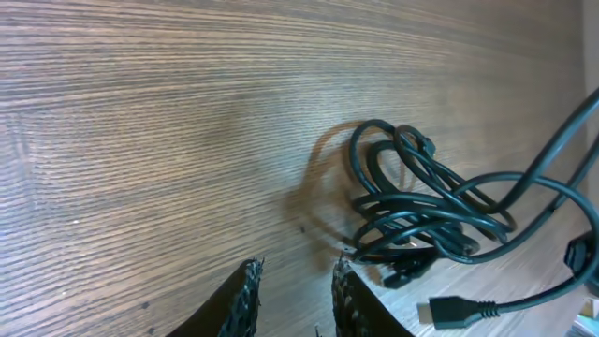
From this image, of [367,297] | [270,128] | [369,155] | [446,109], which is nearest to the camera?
[367,297]

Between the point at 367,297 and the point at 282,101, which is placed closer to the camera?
the point at 367,297

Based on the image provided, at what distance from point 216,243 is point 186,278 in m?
0.03

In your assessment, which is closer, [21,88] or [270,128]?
[21,88]

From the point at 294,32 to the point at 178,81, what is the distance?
0.295ft

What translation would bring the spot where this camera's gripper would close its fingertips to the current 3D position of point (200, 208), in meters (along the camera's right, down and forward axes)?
(-0.056, -0.011, 0.080)

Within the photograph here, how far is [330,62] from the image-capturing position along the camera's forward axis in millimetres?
230

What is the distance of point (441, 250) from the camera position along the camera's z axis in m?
0.21

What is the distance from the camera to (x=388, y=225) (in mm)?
224

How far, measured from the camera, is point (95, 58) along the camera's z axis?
5.69 inches

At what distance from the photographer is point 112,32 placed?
0.15 metres

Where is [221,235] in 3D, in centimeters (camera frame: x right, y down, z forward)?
(-4.7, 4.0, 18.3)

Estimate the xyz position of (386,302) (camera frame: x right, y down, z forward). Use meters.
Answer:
(0.078, 0.121, 0.273)

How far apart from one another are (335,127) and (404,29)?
0.428 feet

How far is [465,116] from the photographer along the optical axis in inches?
13.76

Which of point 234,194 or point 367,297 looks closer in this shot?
point 367,297

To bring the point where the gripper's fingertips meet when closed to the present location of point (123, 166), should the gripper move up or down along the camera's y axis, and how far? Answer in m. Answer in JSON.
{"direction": "up", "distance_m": 0.035}

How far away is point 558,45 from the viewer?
53.3 centimetres

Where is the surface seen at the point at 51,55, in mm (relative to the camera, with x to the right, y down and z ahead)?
(-112, -51, 135)

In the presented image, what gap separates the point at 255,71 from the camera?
194mm

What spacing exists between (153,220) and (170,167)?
0.03 m

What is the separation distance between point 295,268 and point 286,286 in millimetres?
14

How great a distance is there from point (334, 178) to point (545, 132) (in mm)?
476

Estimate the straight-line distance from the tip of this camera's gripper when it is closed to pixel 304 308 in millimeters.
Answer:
141

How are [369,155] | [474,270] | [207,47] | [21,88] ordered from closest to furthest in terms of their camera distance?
[21,88] → [207,47] → [369,155] → [474,270]

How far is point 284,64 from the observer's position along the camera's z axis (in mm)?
206

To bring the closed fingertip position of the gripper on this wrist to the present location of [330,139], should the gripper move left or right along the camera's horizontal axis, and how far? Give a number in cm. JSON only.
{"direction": "right", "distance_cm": 2.4}
